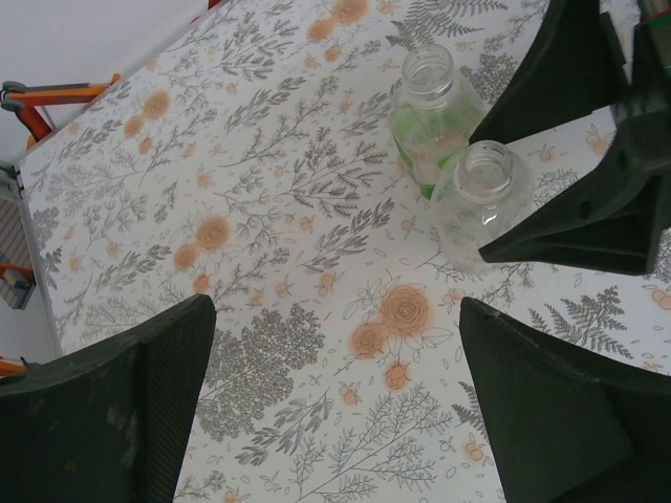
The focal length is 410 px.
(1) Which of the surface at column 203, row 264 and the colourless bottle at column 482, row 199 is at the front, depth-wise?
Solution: colourless bottle at column 482, row 199
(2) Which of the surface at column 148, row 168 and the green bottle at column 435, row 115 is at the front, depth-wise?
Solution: green bottle at column 435, row 115
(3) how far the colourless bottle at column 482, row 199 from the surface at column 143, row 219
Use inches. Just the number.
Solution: 15.5
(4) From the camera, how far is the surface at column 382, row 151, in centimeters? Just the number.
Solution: 40.3
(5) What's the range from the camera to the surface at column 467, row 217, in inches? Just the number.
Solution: 9.8
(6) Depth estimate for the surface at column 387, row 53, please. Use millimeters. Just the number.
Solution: 427
